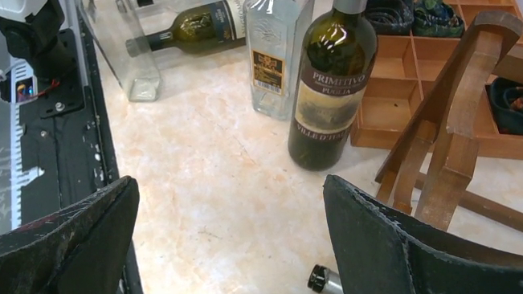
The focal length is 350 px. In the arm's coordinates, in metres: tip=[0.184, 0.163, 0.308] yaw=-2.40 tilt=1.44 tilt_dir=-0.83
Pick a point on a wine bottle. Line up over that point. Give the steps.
Wine bottle: at (341, 38)
Where the gripper would land: (245, 293)
Error right in the picture ≈ 0.093 m
Error up in the picture ≈ 0.182 m
Picture right, in the arm's axes = (cos(yaw), sin(yaw)) = (cos(-2.40), sin(-2.40)) = (-0.737, -0.675)
Picture up, in the arm's axes = (-sin(yaw), cos(yaw)) = (0.675, -0.737)
Move = error right × picture right + error up × picture up = 0.093 × (-0.737, -0.675) + 0.182 × (0.675, -0.737) = (0.054, -0.197) m
New position = tip + move = (0.184, 0.163) + (0.054, -0.197) = (0.238, -0.034) m
Distance to move = √(0.054² + (-0.197)²) = 0.204 m
Lined up before the move (within 0.02 m)? 0.204 ≥ 0.02, so no
